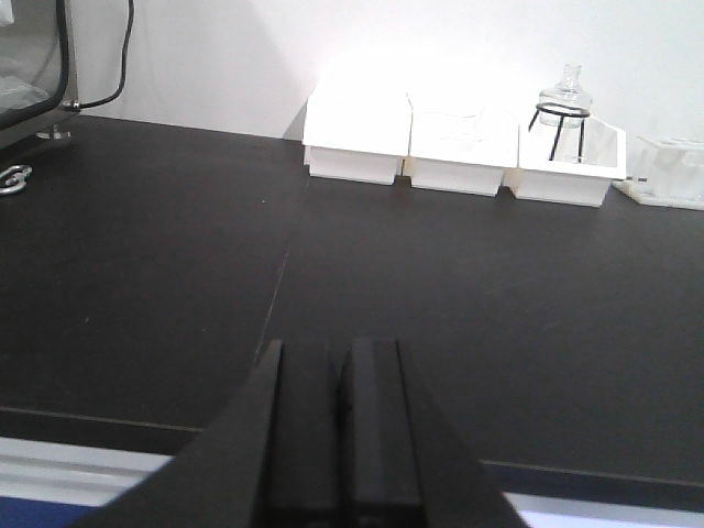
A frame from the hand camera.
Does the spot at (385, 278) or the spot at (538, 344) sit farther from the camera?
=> The spot at (385, 278).
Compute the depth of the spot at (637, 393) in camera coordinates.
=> 0.417 m.
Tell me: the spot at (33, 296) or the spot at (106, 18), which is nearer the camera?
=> The spot at (33, 296).
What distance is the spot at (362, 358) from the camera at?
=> 0.103 m.
